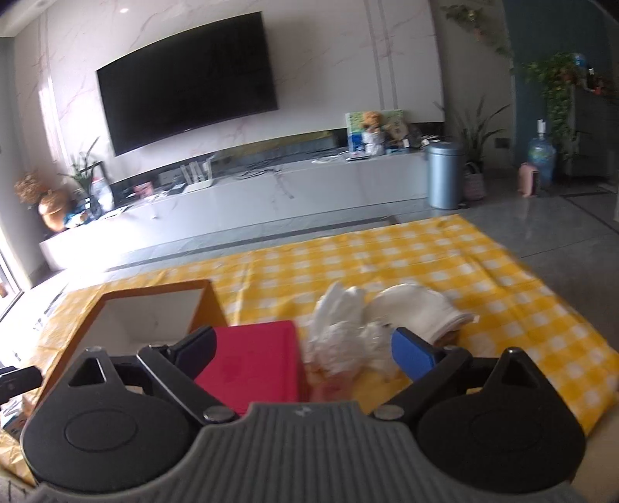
Where along the depth axis is the red box at (253, 361), counting from the camera (centimetres)? Round it.
24 cm

Looking at this photo, what's the depth of the crumpled white tissue at (341, 332) (centimetres)? Round it.
29 cm

Any idea how far point (256, 253) is from the crumpled white tissue at (341, 332) (centimetres)? Round it.
39 cm

which of point (514, 207) and the yellow checked tablecloth at (503, 309) does the camera see from farther away
point (514, 207)

Compute the norm of the vector from the yellow checked tablecloth at (503, 309) to the folded white cloth at (419, 309). Measure in centimetres. Round it.
16 cm

Check which of the folded white cloth at (419, 309) and point (178, 59) is farther from the camera.
point (178, 59)

Answer this for the image: point (256, 253) closer to the camera than point (124, 322)?
no

